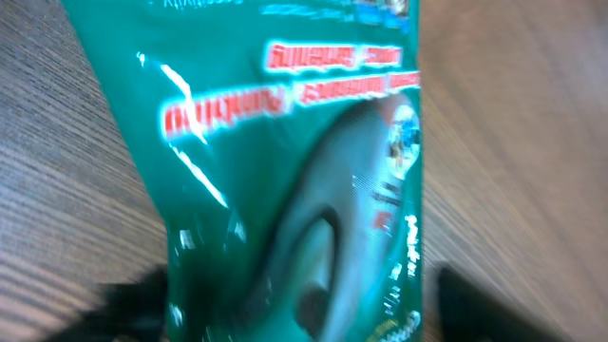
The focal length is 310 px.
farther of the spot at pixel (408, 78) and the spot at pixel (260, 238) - The spot at pixel (408, 78)
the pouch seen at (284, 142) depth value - 100 mm
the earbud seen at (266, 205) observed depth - No earbud visible
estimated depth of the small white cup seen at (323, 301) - No small white cup in view
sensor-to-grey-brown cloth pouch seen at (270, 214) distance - Not in frame
